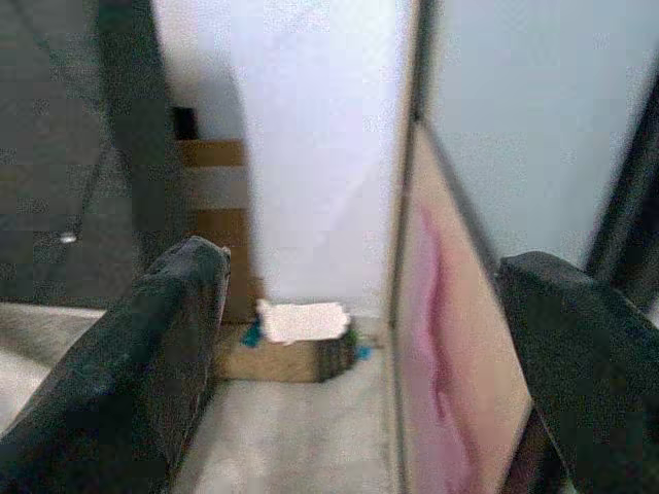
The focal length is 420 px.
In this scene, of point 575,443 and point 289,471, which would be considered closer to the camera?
point 575,443

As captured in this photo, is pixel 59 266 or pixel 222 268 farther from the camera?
pixel 59 266

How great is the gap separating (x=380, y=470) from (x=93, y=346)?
1.021 metres

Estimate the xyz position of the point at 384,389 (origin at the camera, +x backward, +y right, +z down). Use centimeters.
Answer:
(-108.7, 14.6, 38.2)

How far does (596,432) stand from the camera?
69mm

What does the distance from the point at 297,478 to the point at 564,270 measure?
0.994 metres

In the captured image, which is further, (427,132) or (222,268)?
(427,132)

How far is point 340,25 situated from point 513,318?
91.4 centimetres

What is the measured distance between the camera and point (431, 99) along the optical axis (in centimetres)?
82.6

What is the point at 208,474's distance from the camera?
922 mm

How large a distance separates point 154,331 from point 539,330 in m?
0.072

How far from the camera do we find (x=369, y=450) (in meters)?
0.981

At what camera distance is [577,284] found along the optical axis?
7.7 cm

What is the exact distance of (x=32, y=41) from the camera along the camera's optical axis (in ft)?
1.956

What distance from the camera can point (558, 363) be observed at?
0.078 metres

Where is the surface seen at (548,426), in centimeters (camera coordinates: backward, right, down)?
(-8.4, 4.4, 3.7)

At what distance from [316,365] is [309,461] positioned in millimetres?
237

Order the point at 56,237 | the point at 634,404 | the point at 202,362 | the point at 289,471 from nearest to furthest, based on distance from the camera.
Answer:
1. the point at 634,404
2. the point at 202,362
3. the point at 56,237
4. the point at 289,471

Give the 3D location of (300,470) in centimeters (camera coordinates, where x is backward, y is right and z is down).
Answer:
(-94.0, -6.3, 51.3)

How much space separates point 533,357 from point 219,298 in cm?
6.8

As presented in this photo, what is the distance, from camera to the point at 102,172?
2.241 ft

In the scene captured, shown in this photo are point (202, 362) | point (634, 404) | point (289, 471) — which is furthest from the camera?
point (289, 471)

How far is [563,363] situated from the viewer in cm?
7.7
